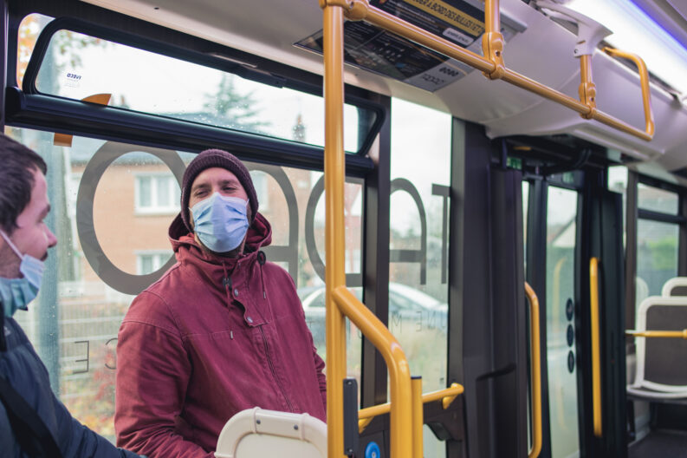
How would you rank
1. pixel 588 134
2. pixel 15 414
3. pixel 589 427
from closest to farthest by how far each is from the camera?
pixel 15 414 < pixel 588 134 < pixel 589 427

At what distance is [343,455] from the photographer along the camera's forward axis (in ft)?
4.12

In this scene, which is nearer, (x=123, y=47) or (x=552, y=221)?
(x=123, y=47)

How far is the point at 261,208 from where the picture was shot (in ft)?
8.30

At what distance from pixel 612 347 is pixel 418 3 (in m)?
3.04

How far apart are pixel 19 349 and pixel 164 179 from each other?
0.98m

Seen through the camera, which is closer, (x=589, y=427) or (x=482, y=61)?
(x=482, y=61)

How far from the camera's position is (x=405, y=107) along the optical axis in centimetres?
312

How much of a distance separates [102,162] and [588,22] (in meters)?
1.77

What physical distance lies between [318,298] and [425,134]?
39.8 inches

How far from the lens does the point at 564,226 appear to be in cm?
442

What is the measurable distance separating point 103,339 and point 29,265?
871 millimetres

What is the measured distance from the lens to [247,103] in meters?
2.41

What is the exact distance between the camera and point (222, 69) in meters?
2.31

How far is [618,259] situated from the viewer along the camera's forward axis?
437 centimetres

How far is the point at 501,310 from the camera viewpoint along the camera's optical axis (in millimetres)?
3361

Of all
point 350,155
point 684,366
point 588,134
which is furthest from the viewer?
point 684,366

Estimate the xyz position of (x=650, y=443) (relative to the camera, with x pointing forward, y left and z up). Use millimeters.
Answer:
(6302, -2825, -1978)

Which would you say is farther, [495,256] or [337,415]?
[495,256]

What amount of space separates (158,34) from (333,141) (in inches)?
42.6

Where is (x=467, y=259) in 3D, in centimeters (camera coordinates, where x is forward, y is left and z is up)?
(330, -60, -15)

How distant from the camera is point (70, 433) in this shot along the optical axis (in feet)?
4.70

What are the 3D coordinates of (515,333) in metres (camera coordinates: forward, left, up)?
(3.32, -0.84, -0.51)
